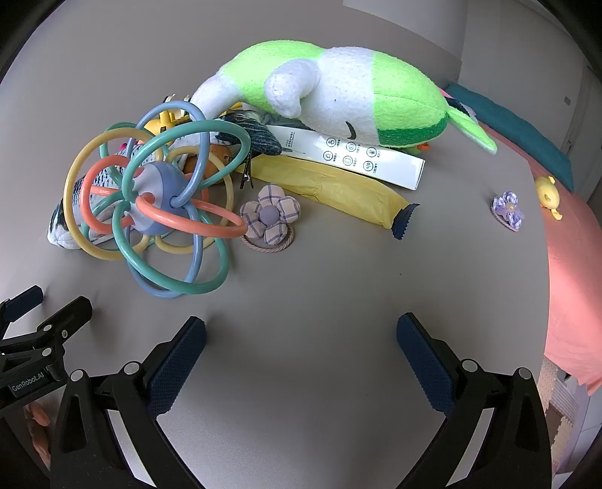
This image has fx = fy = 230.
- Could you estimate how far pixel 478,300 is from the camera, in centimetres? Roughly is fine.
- 12cm
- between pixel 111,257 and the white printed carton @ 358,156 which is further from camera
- the white printed carton @ 358,156
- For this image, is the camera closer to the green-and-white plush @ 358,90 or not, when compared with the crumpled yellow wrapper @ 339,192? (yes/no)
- yes
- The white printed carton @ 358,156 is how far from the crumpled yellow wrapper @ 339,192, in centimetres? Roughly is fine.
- 4cm
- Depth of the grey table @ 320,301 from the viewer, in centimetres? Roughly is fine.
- 13cm
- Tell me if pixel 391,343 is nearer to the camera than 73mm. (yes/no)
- no
